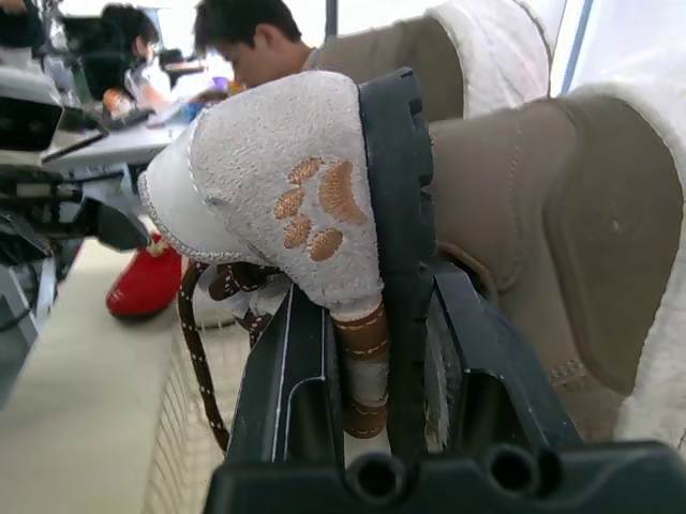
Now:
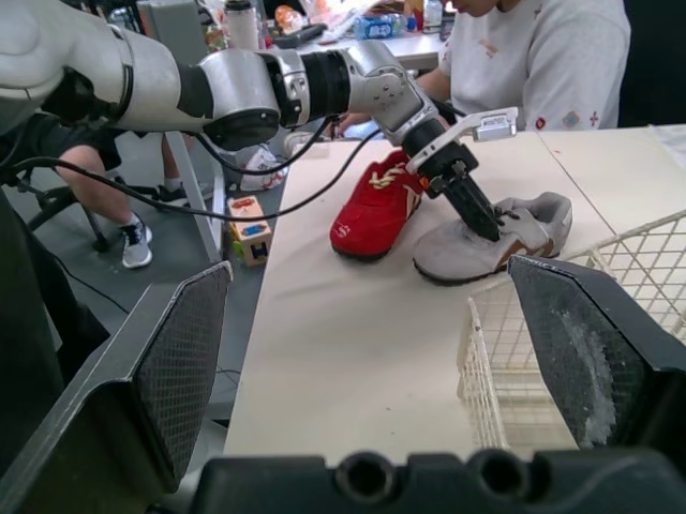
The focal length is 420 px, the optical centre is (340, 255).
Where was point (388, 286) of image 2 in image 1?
[160, 340]
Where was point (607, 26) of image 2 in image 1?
hidden
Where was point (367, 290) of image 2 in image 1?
[138, 346]
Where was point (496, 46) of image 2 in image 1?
hidden
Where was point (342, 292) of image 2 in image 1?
[114, 351]
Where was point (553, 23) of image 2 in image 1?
hidden
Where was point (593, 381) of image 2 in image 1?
on the gripper
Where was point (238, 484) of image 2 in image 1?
on the gripper
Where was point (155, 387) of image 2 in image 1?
on the gripper
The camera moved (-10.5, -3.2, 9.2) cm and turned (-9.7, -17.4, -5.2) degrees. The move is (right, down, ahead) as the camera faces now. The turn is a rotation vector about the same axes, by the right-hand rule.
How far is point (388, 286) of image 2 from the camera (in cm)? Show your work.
Match in image 1: (160, 340)
Lens distortion: small
Without the rotation = (160, 340) rotated by (9.7, 17.4, 5.2) degrees = (296, 254)
Parallax in x = 296 - 388 = -92 px
Pixels from centre = 296 - 340 = -44 px
Depth = (focal length * move right - pixels from centre * move ahead) / parallax = (420 * (-10.5) - (-44) * 9.2) / (-92) = (-4410 - (-404.8)) / (-92) = -4005.2 / (-92) = 43.5 cm
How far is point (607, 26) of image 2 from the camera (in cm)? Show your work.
Match in image 1: hidden, so can't triangulate
Estimated depth: about 70.6 cm
